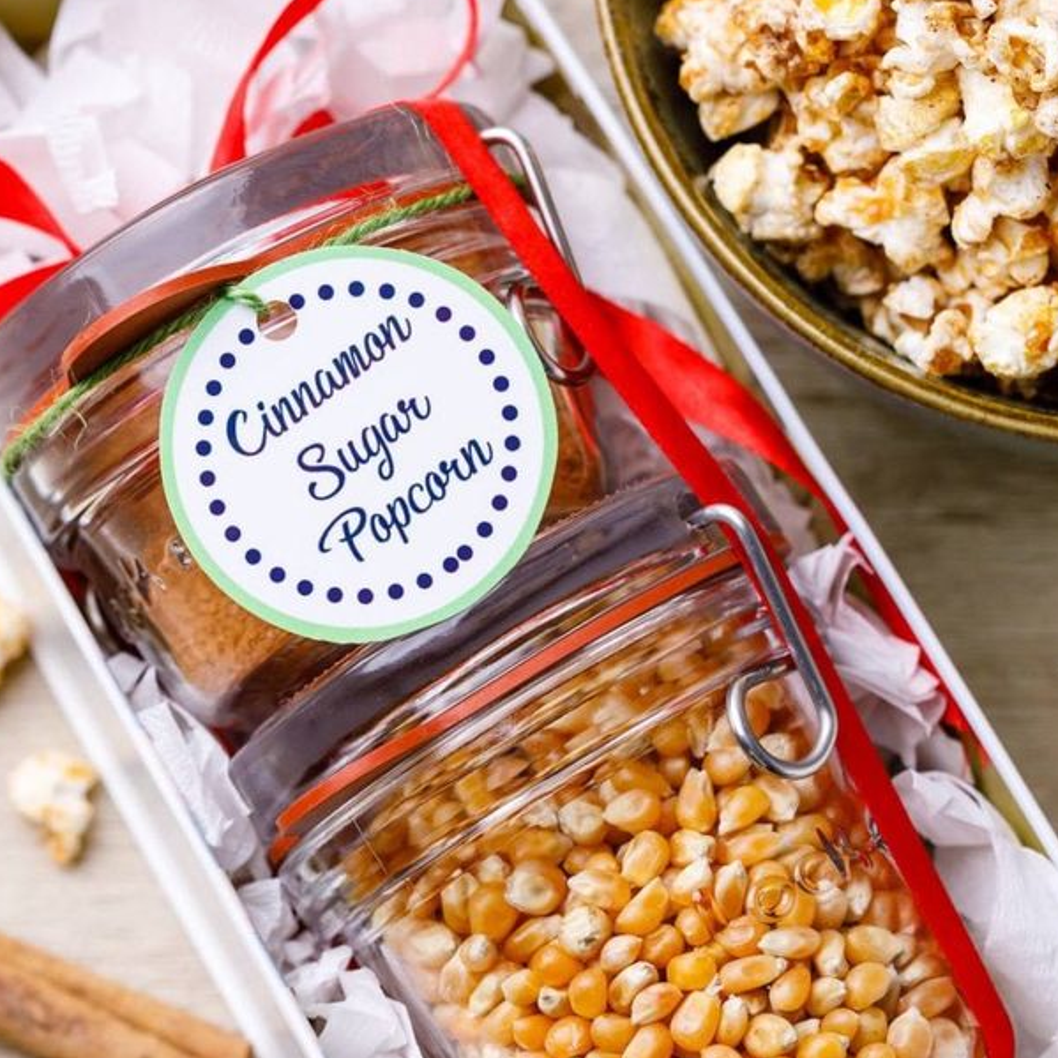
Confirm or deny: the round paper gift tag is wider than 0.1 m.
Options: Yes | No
No

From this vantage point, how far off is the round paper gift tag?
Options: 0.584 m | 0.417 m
0.417 m

